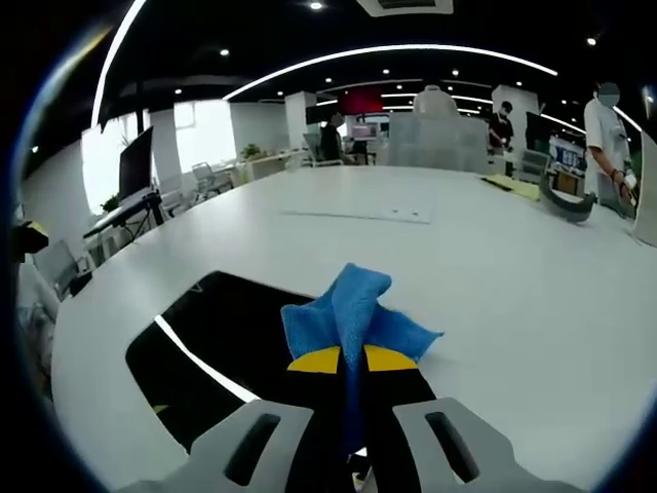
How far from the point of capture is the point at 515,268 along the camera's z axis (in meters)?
0.187

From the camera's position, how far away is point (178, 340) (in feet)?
0.445

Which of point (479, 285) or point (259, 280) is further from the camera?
point (259, 280)

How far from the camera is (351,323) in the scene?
116 mm

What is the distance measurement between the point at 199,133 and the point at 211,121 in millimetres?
452

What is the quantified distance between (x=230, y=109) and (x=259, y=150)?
6.842 feet

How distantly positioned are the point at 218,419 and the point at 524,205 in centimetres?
61.2

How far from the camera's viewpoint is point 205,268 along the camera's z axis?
247mm

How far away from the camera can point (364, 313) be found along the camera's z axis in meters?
0.120

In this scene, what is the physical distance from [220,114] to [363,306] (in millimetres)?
5872

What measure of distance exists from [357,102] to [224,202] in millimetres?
2543

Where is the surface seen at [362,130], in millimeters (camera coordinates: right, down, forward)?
(265, -1621, 2558)

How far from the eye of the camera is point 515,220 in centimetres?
30.1

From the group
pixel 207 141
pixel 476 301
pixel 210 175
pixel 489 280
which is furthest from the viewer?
pixel 207 141

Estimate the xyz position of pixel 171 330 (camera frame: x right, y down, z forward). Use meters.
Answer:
(-0.159, 0.072, 0.145)

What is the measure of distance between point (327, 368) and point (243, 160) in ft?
14.100

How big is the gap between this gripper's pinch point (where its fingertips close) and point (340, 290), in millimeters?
38

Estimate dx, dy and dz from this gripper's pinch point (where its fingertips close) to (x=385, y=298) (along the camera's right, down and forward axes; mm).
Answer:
(25, -17, 51)

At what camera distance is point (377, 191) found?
0.484 metres

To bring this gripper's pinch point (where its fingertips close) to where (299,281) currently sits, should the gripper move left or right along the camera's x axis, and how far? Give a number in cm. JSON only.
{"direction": "left", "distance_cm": 5.4}

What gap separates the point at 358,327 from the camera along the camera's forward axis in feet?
0.372

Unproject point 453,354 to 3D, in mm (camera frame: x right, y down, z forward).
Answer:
(74, 69, 120)

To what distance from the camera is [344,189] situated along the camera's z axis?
52.8 cm

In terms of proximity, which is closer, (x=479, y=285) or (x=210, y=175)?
(x=479, y=285)

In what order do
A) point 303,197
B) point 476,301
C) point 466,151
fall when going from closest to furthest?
point 476,301 → point 303,197 → point 466,151

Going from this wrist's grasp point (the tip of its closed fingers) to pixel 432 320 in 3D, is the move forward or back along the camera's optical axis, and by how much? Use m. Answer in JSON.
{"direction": "forward", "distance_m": 0.022}

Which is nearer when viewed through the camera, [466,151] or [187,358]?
[187,358]
